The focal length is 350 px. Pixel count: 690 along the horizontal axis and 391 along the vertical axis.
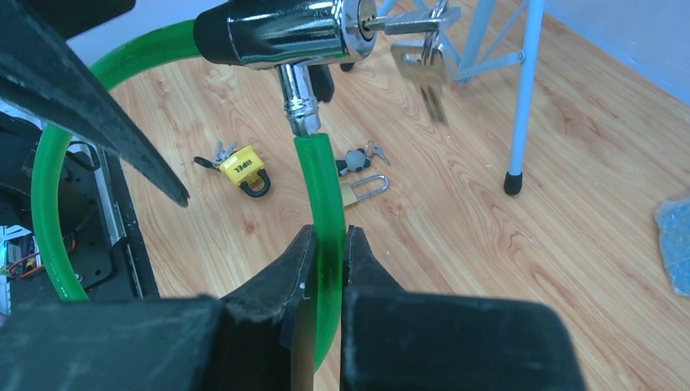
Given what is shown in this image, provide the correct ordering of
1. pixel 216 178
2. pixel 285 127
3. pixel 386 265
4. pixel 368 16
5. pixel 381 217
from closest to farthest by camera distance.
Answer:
1. pixel 368 16
2. pixel 386 265
3. pixel 381 217
4. pixel 216 178
5. pixel 285 127

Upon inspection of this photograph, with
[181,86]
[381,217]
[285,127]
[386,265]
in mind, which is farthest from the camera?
[181,86]

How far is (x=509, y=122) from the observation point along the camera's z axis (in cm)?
47.1

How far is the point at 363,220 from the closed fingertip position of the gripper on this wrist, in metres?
0.260

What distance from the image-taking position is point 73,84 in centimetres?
8.9

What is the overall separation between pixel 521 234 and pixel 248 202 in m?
0.319

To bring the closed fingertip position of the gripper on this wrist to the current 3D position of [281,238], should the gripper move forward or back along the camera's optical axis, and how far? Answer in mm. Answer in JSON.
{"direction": "forward", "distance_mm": 251}

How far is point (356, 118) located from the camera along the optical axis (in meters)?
0.486

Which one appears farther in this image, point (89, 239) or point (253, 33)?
point (89, 239)

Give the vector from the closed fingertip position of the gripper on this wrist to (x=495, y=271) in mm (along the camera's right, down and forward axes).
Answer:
(169, 65, 220)

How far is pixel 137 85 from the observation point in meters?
0.540

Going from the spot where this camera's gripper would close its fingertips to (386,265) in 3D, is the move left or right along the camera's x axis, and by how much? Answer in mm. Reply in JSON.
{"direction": "right", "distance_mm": 54}

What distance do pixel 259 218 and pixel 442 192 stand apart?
0.722ft

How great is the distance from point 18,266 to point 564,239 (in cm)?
61.4

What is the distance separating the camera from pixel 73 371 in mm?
30

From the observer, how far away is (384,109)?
0.492 meters

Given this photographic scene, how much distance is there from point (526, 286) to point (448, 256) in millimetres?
83

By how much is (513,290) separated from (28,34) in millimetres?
399

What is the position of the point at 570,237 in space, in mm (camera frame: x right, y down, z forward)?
(255, 49, 385)

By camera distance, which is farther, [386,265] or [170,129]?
[170,129]

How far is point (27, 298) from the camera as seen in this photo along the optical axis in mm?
372

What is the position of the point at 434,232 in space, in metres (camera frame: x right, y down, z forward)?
(0.105, 0.044, 0.395)

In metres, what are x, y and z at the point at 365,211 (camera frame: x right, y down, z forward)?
(0.029, 0.021, 0.412)

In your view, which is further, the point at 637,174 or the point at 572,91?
the point at 572,91

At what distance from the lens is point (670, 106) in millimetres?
472

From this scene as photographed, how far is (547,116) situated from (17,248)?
27.04 inches

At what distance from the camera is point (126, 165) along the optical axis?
0.462 metres
